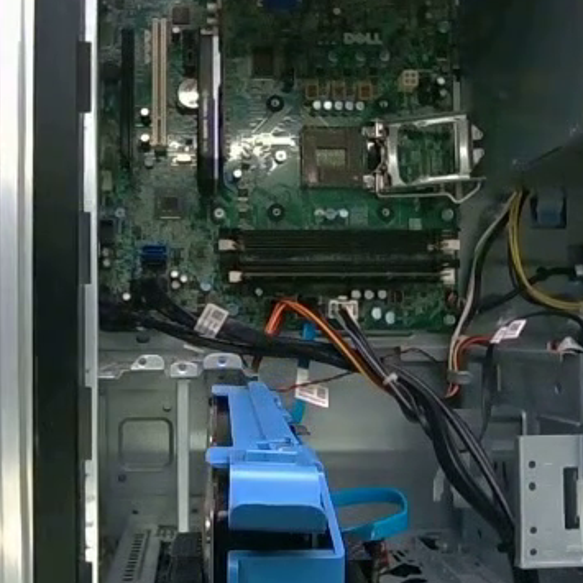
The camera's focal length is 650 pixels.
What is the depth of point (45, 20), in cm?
28.2
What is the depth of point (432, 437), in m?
0.36
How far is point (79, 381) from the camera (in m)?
0.28
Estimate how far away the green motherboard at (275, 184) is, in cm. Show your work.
Physical span ≈ 20.6 cm
Edge pixels: (270, 304), (283, 7)
Apparent span = sqrt((283 - 270)^2 + (304 - 7)^2) = 297 px
Depth = focal length * physical span / apparent span = 650 * 20.6 / 297 = 45.1 cm
